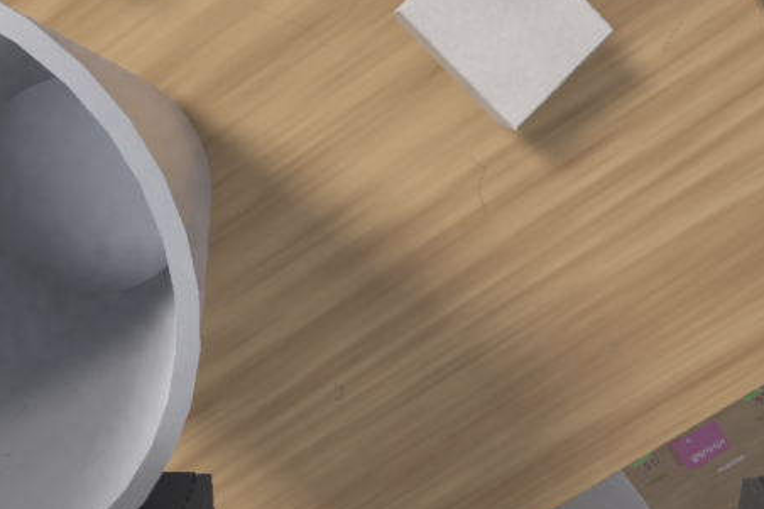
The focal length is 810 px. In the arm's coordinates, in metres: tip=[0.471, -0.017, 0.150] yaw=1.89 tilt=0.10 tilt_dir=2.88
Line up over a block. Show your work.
Block: pixel (502, 19)
Spot straight below the gripper: (409, 321)
Error right in the image ≈ 0.017 m
Error up in the image ≈ 0.078 m
Image right, in the arm's axes = (cos(yaw), sin(yaw)) = (cos(1.89), sin(1.89)) = (-0.314, 0.949)
Image up, in the arm's axes = (-sin(yaw), cos(yaw)) = (-0.949, -0.314)
Move = error right × image right + error up × image up = 0.017 × (-0.314, 0.949) + 0.078 × (-0.949, -0.314) = (-0.079, -0.008) m
New position = tip + move = (0.471, -0.017) + (-0.079, -0.008) = (0.392, -0.025) m
Distance to move = √((-0.079)² + (-0.008)²) = 0.079 m
Lined up already (within 0.02 m)? 0.079 ≥ 0.02, so no
